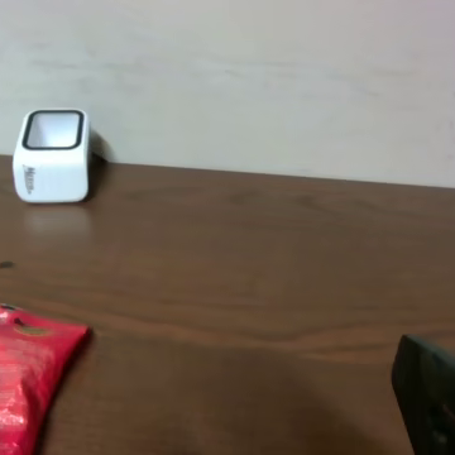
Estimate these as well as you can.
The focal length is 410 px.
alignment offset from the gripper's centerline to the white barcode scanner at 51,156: Left by 15 cm; down by 5 cm.
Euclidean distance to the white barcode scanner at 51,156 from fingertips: 43 cm.
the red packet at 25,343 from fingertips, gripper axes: Left by 10 cm; down by 11 cm; forward by 14 cm.
